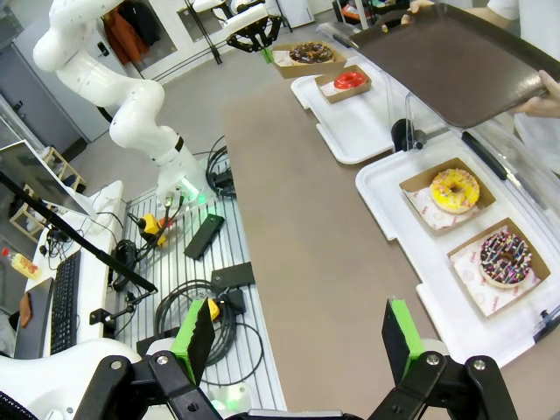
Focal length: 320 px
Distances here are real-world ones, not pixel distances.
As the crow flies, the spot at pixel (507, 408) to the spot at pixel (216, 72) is 154.9 inches.
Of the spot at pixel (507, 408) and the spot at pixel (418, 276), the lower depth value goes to the spot at pixel (507, 408).
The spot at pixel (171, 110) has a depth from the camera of 128.5 inches.
